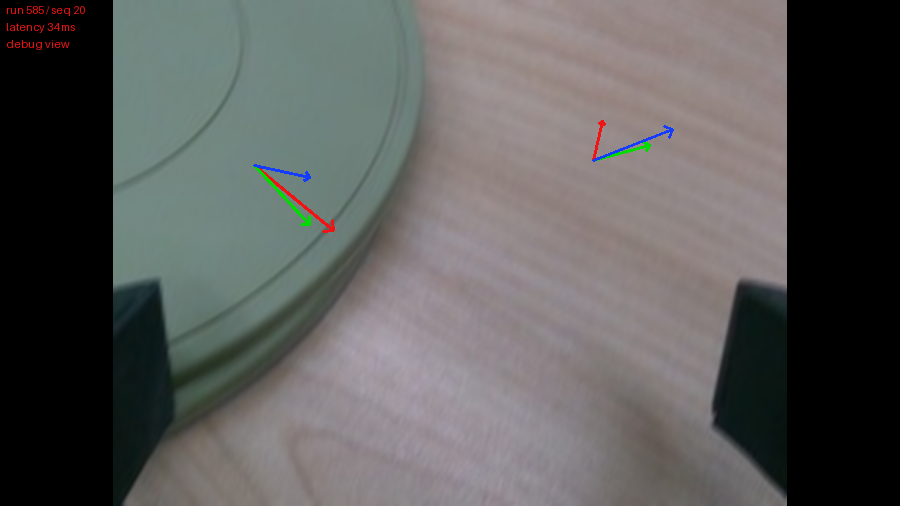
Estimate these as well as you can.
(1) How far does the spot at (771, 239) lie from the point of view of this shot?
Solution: About 0.139 m from the camera.
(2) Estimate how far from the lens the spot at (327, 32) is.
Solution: 0.125 m.
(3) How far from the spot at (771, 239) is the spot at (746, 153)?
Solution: I'd say 0.024 m.
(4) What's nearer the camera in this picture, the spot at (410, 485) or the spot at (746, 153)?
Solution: Should be the spot at (410, 485).
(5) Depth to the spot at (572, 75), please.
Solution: Approximately 0.156 m.
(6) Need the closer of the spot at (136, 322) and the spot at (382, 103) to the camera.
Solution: The spot at (136, 322) sits closer.
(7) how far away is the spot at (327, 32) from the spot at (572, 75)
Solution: I'd say 0.065 m.
